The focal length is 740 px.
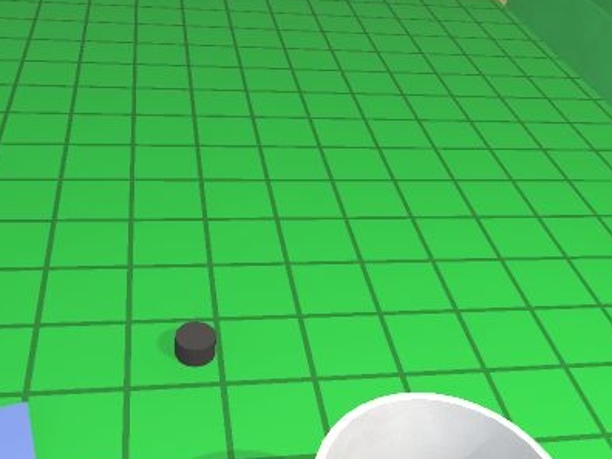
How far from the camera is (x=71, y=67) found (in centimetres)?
67.0

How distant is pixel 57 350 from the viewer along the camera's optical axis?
394 mm

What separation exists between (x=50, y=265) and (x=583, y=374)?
32.3 cm

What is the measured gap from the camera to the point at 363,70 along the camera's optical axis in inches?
29.01

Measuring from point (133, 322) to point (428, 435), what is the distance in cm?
19.8

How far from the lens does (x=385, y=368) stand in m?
0.41

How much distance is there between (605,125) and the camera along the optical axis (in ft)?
2.28

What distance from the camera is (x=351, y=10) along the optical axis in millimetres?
873

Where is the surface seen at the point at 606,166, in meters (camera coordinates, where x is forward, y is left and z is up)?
(0.632, -0.256, 0.054)

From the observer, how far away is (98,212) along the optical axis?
19.59 inches

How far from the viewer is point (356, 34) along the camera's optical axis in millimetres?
811

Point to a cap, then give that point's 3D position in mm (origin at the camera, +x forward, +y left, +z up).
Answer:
(195, 343), at (392, 59, -61)

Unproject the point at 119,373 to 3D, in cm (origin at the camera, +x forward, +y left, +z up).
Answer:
(38.6, 9.8, -7.6)
